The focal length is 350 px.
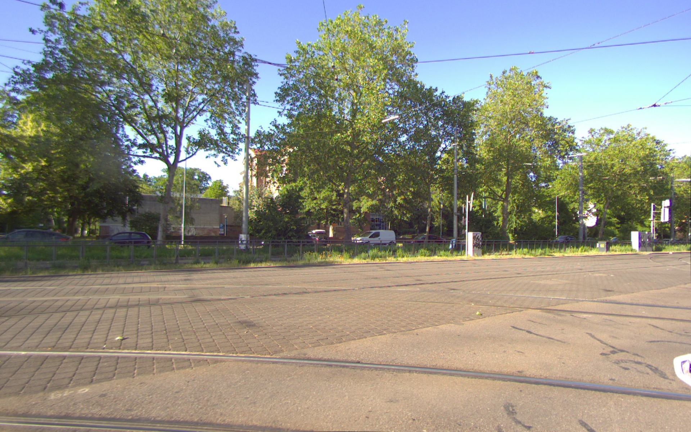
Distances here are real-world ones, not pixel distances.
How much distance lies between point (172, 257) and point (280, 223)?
10668mm

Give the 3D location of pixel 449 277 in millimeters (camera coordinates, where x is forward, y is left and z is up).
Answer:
(10462, -2987, -1667)

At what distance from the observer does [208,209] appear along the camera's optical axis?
59.1m

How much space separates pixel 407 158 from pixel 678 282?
78.9 feet

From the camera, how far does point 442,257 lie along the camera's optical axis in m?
17.6

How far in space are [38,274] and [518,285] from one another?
497 inches

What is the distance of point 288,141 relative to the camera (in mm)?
26580

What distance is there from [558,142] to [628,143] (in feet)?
63.7

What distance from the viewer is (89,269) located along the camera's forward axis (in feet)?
34.4

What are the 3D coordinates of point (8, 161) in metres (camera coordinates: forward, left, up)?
(29.25, 28.05, 4.53)

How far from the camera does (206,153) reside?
95.1ft

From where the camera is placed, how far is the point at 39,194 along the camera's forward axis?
30722mm

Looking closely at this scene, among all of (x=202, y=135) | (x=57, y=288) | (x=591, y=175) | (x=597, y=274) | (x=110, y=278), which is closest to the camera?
(x=57, y=288)

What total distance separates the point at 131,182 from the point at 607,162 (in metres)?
61.2

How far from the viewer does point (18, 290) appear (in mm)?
7309

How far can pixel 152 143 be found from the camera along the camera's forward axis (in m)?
24.0

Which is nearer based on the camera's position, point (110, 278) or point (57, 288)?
point (57, 288)

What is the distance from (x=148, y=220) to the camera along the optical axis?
3498cm

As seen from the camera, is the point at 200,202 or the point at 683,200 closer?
the point at 200,202

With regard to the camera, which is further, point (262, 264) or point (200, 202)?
point (200, 202)

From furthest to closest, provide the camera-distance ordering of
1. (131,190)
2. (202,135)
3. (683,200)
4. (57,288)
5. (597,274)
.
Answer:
(683,200) > (131,190) > (202,135) > (597,274) > (57,288)

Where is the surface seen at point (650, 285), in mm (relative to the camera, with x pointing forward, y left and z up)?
(9591, -8172, -1738)

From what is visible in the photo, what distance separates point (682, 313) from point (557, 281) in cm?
354
